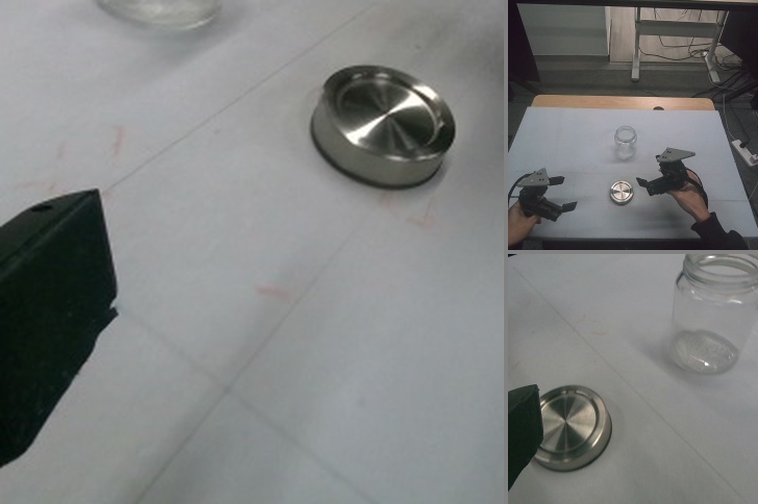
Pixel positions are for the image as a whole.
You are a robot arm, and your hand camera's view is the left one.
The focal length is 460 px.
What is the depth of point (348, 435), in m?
0.15
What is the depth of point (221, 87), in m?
0.24
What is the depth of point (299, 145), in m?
0.23
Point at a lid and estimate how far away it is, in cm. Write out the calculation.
Pixel: (384, 124)
Opposite edges: (318, 99), (445, 154)
Size in pixels = sqrt((445 - 318)^2 + (154 - 99)^2) = 138 px
Actual size: about 6.7 cm
Depth = focal length * actual size / size in pixels = 460 * 6.7 / 138 = 22.3 cm
